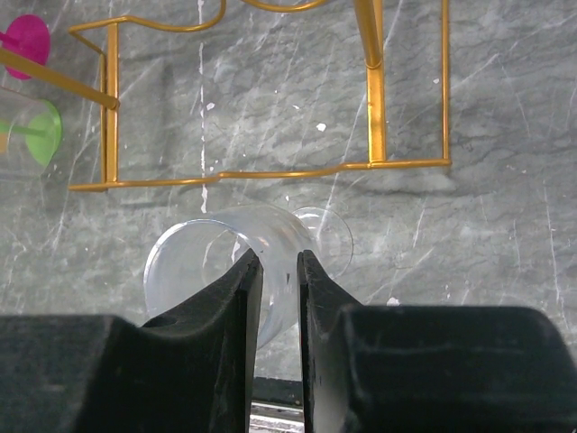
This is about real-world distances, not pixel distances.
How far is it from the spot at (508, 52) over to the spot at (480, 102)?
4.1 cm.
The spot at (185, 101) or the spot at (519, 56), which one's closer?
The spot at (519, 56).
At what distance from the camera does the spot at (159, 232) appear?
35.6 cm.
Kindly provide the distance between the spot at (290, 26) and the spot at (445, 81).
14.3 cm.
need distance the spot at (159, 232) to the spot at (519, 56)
34.7 cm.
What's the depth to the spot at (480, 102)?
27.0 cm.
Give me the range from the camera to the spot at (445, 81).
27.6 cm.
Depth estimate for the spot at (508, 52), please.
26.5 cm.
